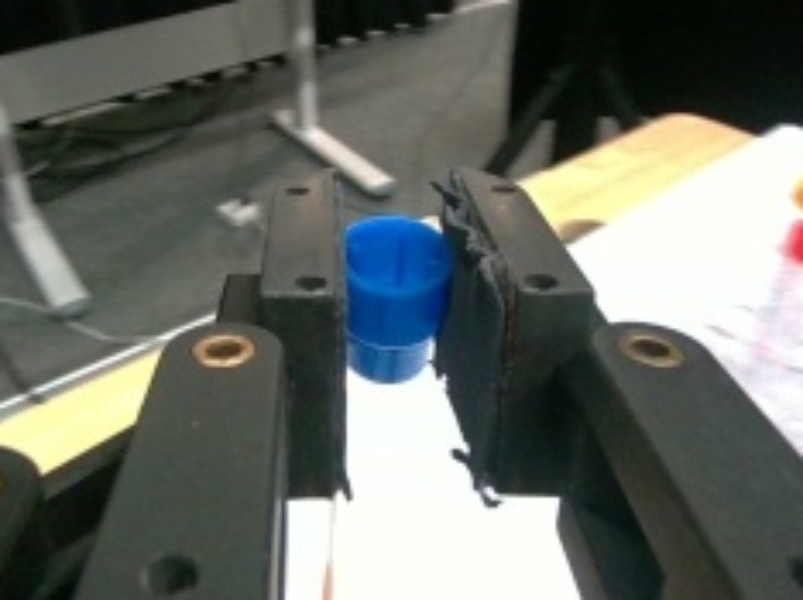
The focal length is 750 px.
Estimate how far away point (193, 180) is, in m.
1.855
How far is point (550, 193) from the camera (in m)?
0.603
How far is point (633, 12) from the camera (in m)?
1.443
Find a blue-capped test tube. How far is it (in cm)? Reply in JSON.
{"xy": [396, 296], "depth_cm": 9.2}
